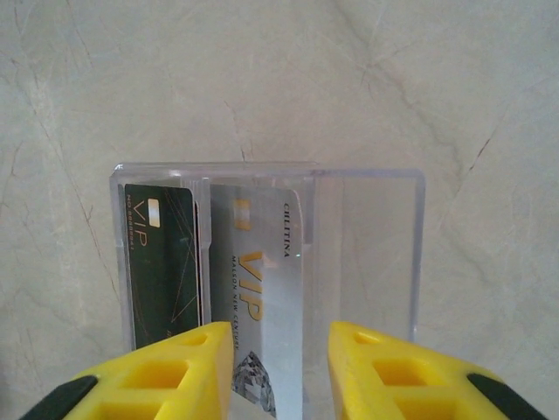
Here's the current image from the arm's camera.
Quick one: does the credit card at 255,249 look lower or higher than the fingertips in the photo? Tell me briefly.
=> In the photo, the credit card at 255,249 appears higher than the fingertips.
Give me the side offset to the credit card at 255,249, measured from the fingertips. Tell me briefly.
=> 8 millimetres left, more or less.
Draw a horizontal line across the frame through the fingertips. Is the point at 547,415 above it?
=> No.
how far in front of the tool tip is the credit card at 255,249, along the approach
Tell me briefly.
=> Still 31 millimetres.
